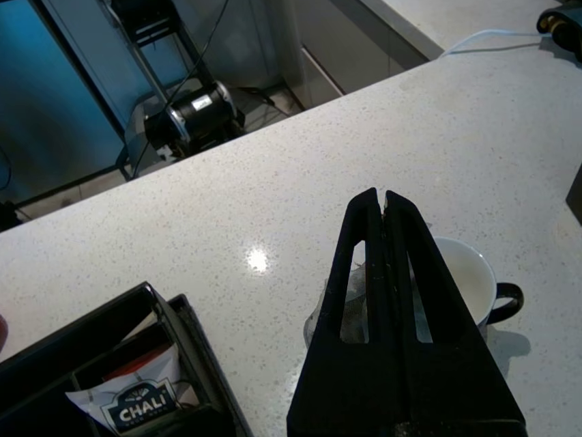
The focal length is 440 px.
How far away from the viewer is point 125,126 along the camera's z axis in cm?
180.4

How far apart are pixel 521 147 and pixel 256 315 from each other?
1.249 ft

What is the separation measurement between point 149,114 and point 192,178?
47.28 inches

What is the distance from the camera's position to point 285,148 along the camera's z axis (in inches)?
23.94

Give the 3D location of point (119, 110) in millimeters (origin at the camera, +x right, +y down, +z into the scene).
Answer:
(-635, -401, 1754)

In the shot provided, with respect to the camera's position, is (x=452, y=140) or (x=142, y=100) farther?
(x=142, y=100)

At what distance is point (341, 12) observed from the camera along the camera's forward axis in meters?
1.01

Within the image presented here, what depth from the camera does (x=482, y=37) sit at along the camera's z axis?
0.68 meters

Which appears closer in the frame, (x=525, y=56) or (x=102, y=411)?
(x=102, y=411)

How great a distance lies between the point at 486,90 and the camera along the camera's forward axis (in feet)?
1.98

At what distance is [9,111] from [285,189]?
1409 millimetres

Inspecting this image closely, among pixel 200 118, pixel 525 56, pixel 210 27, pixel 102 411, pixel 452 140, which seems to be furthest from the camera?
pixel 210 27

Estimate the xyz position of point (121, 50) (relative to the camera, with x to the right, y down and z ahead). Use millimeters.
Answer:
(-577, -577, 1610)

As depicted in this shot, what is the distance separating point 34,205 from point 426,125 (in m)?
1.73

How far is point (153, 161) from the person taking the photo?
1548 millimetres

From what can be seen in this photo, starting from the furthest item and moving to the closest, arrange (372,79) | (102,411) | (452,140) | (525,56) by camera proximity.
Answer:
(372,79), (525,56), (452,140), (102,411)

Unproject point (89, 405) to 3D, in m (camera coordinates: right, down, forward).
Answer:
(-0.152, 0.142, 0.350)

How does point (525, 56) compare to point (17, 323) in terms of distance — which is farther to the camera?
point (525, 56)

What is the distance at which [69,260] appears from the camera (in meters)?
0.56

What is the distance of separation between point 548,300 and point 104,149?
1734mm

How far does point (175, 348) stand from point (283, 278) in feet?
0.51

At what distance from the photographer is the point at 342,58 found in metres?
1.16

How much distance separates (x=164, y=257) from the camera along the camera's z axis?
53.4 centimetres
